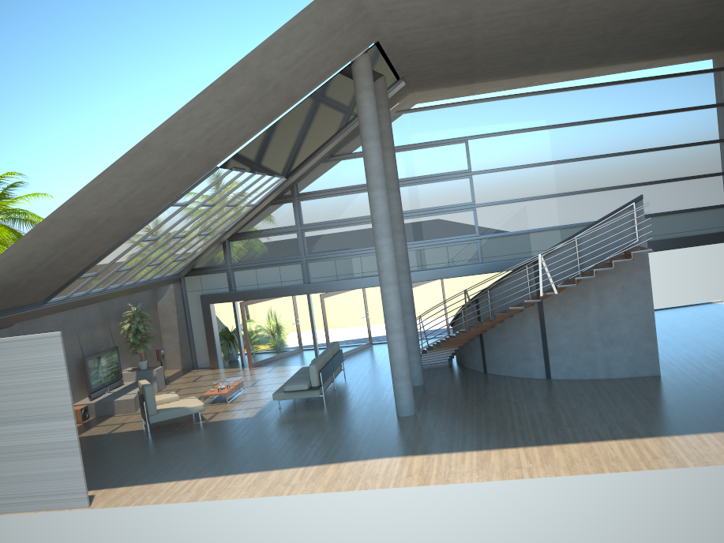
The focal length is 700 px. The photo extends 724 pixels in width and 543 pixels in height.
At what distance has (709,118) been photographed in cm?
1909

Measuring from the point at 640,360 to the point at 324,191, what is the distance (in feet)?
32.0

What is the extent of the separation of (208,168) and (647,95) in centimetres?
1245

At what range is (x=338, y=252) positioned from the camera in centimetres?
1993

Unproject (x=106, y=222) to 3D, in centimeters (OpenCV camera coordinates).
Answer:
(-453, -86, 1251)

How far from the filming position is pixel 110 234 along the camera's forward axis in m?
13.2

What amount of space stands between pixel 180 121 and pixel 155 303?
12521 mm

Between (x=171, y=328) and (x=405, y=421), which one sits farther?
(x=171, y=328)

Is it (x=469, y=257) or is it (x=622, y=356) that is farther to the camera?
(x=469, y=257)

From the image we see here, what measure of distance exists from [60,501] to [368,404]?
619 cm

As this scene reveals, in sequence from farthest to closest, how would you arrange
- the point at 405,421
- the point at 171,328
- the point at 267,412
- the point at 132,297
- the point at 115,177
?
the point at 171,328
the point at 132,297
the point at 267,412
the point at 405,421
the point at 115,177

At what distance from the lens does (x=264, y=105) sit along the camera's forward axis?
12182mm

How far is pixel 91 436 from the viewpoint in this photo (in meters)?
15.2

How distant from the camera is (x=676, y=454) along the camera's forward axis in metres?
9.81

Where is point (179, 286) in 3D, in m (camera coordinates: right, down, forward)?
(-5.61, 0.45, 21.62)

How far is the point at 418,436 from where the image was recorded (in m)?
12.1

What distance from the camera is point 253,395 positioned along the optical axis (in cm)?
1706

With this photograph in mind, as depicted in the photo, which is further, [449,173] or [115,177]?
[449,173]

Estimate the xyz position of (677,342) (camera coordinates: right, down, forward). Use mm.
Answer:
(7544, 1692, 16652)

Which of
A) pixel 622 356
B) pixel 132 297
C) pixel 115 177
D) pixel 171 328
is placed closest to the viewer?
pixel 115 177

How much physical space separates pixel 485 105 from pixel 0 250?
1642 centimetres

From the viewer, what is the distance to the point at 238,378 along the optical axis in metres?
17.5

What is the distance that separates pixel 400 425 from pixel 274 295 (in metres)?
8.25
